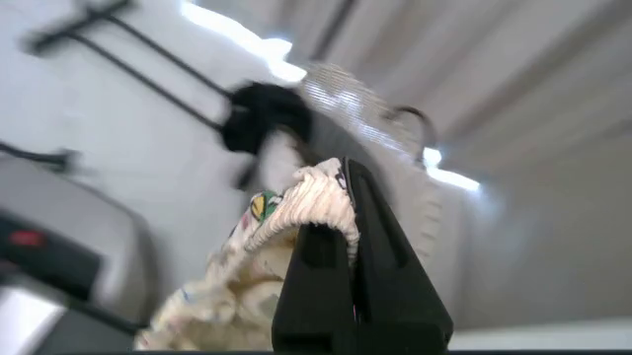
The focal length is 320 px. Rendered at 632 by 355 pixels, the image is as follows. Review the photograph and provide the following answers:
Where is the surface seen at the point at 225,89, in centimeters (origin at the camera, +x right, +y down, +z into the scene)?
(-32.3, -32.1, 117.5)

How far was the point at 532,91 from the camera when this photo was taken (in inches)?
42.02

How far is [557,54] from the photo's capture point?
955 millimetres

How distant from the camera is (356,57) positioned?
1.242 metres

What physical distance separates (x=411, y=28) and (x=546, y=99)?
20.33 inches

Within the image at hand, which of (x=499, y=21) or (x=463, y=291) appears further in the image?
(x=463, y=291)

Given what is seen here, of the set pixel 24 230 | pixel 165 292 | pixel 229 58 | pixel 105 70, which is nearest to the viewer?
pixel 24 230

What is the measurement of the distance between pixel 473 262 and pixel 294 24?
3.814ft

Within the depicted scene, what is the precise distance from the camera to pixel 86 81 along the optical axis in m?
0.968

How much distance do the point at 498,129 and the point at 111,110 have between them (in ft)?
4.441

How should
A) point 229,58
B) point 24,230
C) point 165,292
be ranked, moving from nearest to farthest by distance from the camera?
point 24,230, point 165,292, point 229,58

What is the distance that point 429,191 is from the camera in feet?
2.349

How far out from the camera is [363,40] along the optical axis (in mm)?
1177

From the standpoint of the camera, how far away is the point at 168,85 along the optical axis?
3.563 ft

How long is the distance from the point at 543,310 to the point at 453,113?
724mm

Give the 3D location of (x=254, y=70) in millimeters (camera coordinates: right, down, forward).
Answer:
(-235, -421, 1269)

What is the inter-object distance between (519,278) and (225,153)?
3.459 ft

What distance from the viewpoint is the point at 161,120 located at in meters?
1.019

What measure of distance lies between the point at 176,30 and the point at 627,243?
62.48 inches

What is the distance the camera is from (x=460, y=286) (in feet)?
3.946

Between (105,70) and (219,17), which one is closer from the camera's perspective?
(105,70)

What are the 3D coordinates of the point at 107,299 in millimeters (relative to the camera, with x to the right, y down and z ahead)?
(-352, 211, 539)

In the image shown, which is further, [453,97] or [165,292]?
[453,97]
